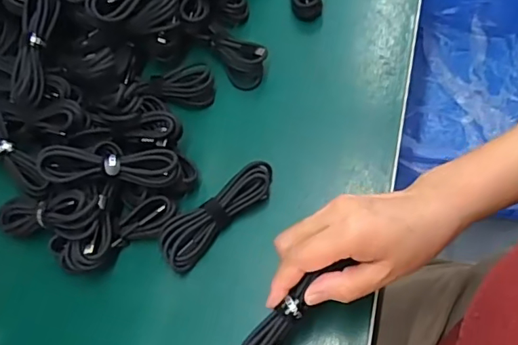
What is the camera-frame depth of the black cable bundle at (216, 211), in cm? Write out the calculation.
Opposite edges: (165, 261), (270, 166)
Real size across the line of sight ≈ 11.9 cm
Apparent size = √((270 − 165)² + (261 − 166)²) = 142 px
Focal length ≈ 510 px
Depth = focal length × real size / apparent size = 510 × 11.9 / 142 = 42.7 cm
